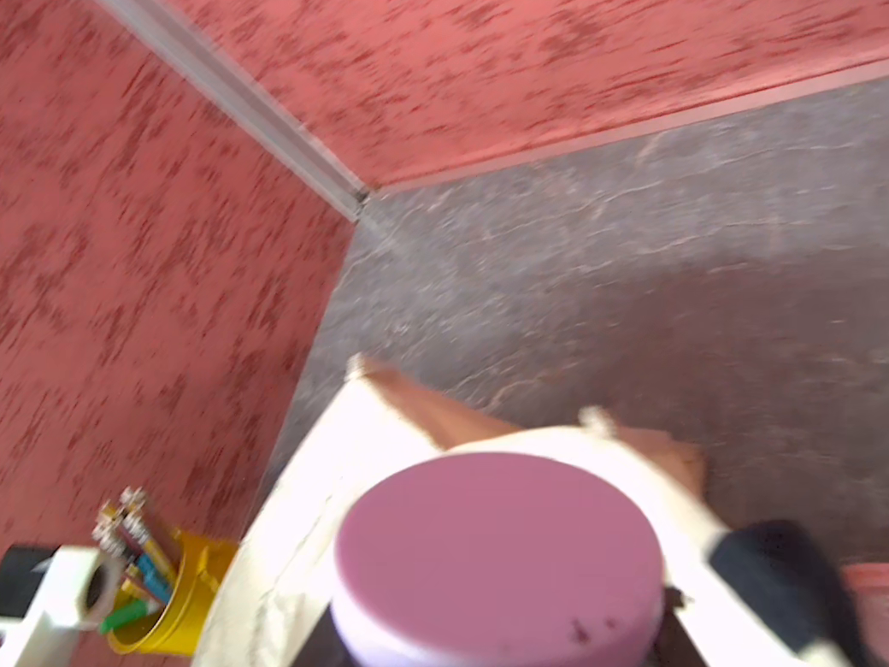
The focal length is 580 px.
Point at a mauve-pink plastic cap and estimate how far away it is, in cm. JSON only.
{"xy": [499, 561], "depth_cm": 7.3}
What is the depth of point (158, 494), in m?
0.644
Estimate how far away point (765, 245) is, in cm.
47.3
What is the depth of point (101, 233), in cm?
62.2
